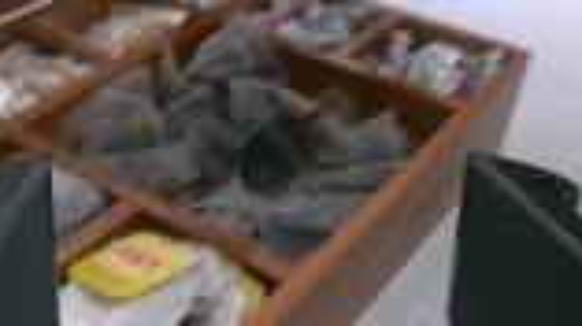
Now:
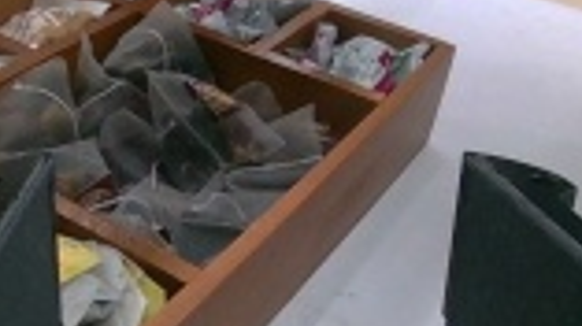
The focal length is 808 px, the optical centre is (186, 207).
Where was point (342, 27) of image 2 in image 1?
[416, 35]
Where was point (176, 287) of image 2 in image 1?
[273, 285]
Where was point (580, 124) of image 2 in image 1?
out of view
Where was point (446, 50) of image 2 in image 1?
[521, 56]
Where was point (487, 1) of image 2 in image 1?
[553, 9]
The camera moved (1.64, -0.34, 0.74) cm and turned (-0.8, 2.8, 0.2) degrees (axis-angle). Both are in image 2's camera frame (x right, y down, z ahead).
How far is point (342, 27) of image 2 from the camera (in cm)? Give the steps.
In image 1: (416, 35)
Lens distortion: small
Without the rotation = (416, 35) rotated by (0.8, -2.8, -0.2) degrees = (374, 25)
Parallax in x = 374 - 342 = 32 px
Pixels from centre = 374 - 186 = 188 px
Depth = (focal length × move right - pixels from centre × move ahead) / parallax = (808 × 1.64 - 188 × 0.74) / 32 = (1325.12 - 139.12) / 32 = 1186 / 32 = 37.1 cm
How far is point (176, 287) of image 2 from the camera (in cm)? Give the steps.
In image 1: (273, 285)
Lens distortion: small
Without the rotation = (273, 285) rotated by (0.8, -2.8, -0.2) degrees = (233, 273)
Parallax in x = 233 - 176 = 57 px
Pixels from centre = 233 - 186 = 47 px
Depth = (focal length × move right - pixels from centre × move ahead) / parallax = (808 × 1.64 - 47 × 0.74) / 57 = (1325.12 - 34.78) / 57 = 1290.34 / 57 = 22.6 cm
